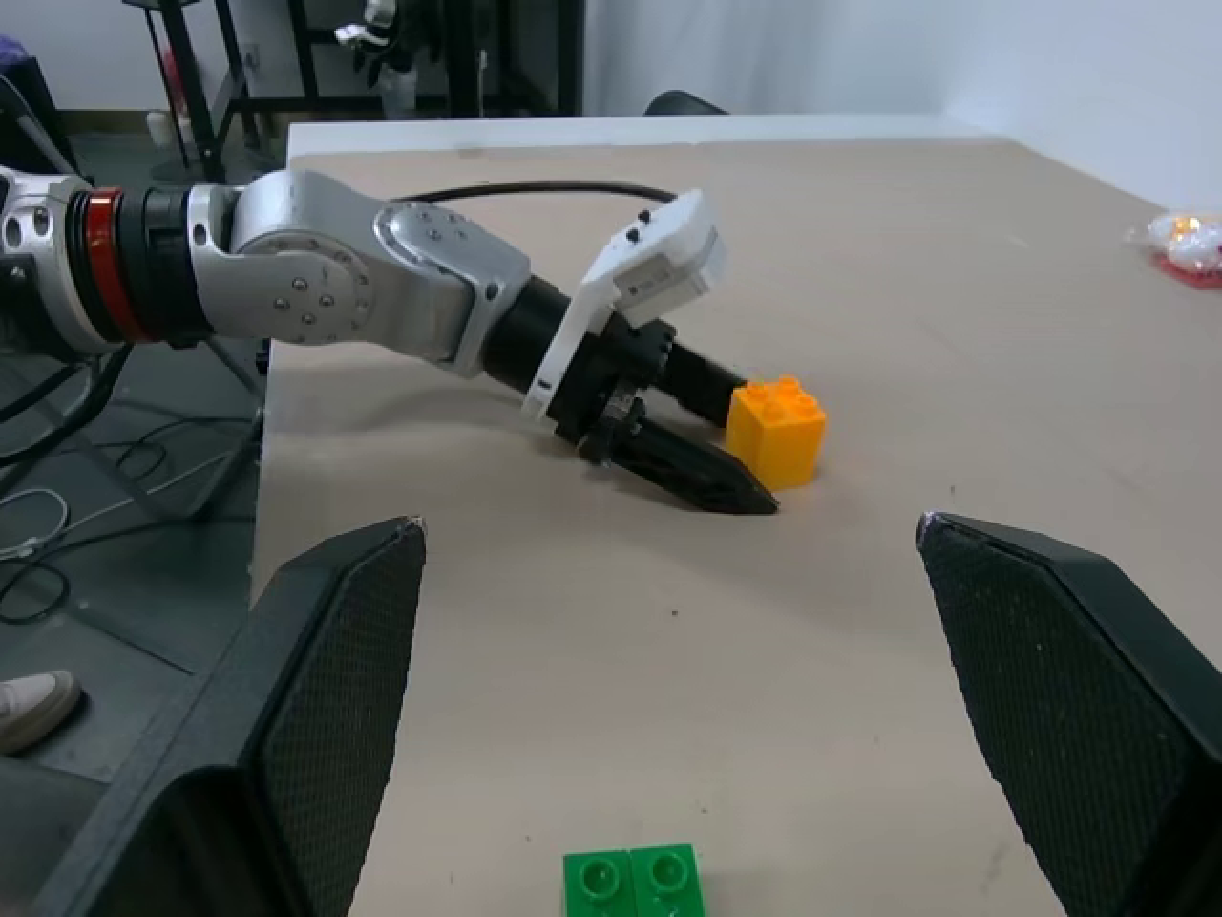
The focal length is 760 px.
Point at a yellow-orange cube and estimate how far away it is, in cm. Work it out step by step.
Location: (776, 428)
Edge pixels: (763, 484), (786, 377)
Span in the image = √((786 − 763)² + (484 − 377)²) = 109 px
Real span ≈ 4.9 cm
Distance from the camera = focal length × real span / span in the image = 760 × 4.9 / 109 = 34.2 cm
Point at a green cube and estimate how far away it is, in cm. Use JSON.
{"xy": [642, 883], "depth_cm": 17.3}
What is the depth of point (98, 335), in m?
0.289
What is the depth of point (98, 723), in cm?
107.3
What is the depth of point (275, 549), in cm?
28.3
